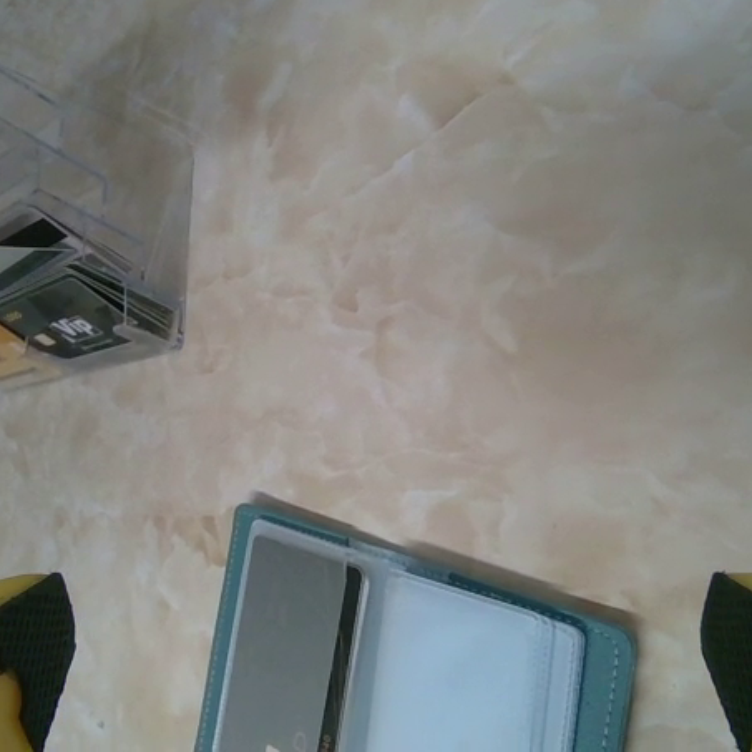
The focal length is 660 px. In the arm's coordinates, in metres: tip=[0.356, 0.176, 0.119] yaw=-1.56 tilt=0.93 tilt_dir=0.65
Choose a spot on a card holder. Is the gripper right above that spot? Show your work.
Card holder: pixel (425, 653)
Spot straight below the gripper: (636, 566)
Error right in the picture: about -0.064 m
Error up in the picture: about -0.027 m
Picture right, in the arm's axes = (cos(yaw), sin(yaw)) = (cos(-1.56), sin(-1.56)) = (0.011, -1.000)
Picture up, in the arm's axes = (-sin(yaw), cos(yaw)) = (1.000, 0.011)
Move = error right * picture right + error up * picture up = -0.064 * (0.011, -1.000) + (-0.027) * (1.000, 0.011) = (-0.028, 0.064) m
Goal = tip + move = (0.356, 0.176) + (-0.028, 0.064) = (0.328, 0.240) m
Distance to move = sqrt((-0.028)^2 + 0.064^2) = 0.070 m
Lined up (within 0.02 m)? 0.070 >= 0.02, so no
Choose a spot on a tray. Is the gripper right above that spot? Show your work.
Tray: pixel (62, 229)
Spot straight below the gripper: (636, 566)
Error right in the picture: about -0.212 m
Error up in the picture: about 0.137 m
Picture right, in the arm's axes = (cos(yaw), sin(yaw)) = (cos(-1.56), sin(-1.56)) = (0.011, -1.000)
Picture up, in the arm's axes = (-sin(yaw), cos(yaw)) = (1.000, 0.011)
Move = error right * picture right + error up * picture up = -0.212 * (0.011, -1.000) + 0.137 * (1.000, 0.011) = (0.135, 0.214) m
Goal = tip + move = (0.356, 0.176) + (0.135, 0.214) = (0.491, 0.390) m
Distance to move = sqrt(0.135^2 + 0.214^2) = 0.253 m
Lined up (within 0.02 m)? 0.253 >= 0.02, so no
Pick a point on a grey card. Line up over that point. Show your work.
Grey card: pixel (278, 643)
Spot straight below the gripper: (636, 566)
Error right in the picture: about -0.128 m
Error up in the picture: about -0.031 m
Picture right, in the arm's axes = (cos(yaw), sin(yaw)) = (cos(-1.56), sin(-1.56)) = (0.011, -1.000)
Picture up, in the arm's axes = (-sin(yaw), cos(yaw)) = (1.000, 0.011)
Move = error right * picture right + error up * picture up = -0.128 * (0.011, -1.000) + (-0.031) * (1.000, 0.011) = (-0.032, 0.128) m
Goal = tip + move = (0.356, 0.176) + (-0.032, 0.128) = (0.324, 0.304) m
Distance to move = sqrt((-0.032)^2 + 0.128^2) = 0.132 m
Lined up to begin with (within 0.02 m)? 0.132 >= 0.02, so no
